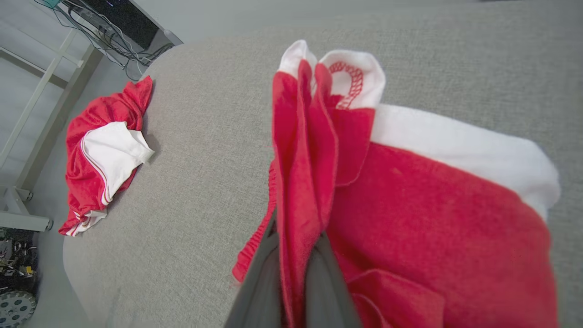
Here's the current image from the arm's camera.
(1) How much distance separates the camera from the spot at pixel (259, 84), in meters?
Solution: approx. 0.275 m
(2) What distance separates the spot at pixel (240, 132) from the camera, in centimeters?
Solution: approx. 25.3 cm
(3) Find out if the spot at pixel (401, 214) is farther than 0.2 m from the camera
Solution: nope
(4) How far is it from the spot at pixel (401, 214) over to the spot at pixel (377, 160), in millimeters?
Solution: approx. 38 mm
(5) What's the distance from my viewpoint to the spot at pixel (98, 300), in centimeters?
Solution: approx. 23.9 cm
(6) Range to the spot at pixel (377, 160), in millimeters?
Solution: approx. 155 mm
